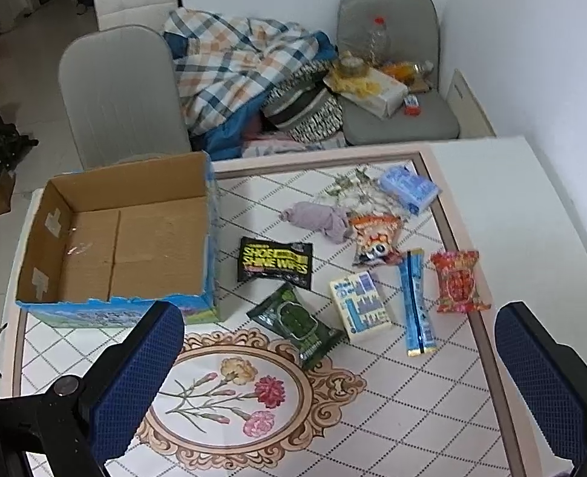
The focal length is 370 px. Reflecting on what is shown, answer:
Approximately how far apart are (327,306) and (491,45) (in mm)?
872

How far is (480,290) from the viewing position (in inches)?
21.45

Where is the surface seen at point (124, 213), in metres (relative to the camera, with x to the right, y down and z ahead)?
(-0.317, -0.039, 0.648)

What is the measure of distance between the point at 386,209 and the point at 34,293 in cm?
62.6

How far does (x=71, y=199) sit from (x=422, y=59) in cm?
121.2

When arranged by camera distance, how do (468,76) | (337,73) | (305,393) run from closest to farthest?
(305,393), (468,76), (337,73)

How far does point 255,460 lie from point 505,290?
46.7cm

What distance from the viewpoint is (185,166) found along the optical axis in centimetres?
59.6

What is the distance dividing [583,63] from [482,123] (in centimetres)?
47.4

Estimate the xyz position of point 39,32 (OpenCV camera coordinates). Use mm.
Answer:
(-2690, -1947, 2720)

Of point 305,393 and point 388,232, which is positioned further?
point 388,232

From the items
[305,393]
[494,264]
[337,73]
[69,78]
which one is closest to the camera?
[305,393]

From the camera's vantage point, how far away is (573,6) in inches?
19.00

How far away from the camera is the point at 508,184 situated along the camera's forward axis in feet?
2.146

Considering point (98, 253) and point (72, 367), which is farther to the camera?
point (98, 253)

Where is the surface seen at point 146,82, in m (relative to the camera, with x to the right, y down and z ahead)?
(-0.420, -0.418, 0.916)

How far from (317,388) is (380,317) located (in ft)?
0.442

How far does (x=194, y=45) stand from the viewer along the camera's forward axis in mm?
1100

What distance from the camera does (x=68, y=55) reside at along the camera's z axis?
32.30 inches

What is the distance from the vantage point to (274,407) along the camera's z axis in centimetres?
48.2

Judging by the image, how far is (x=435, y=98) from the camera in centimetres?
120.4

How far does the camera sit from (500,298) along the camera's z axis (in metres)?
0.538

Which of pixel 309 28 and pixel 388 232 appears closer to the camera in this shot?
pixel 388 232
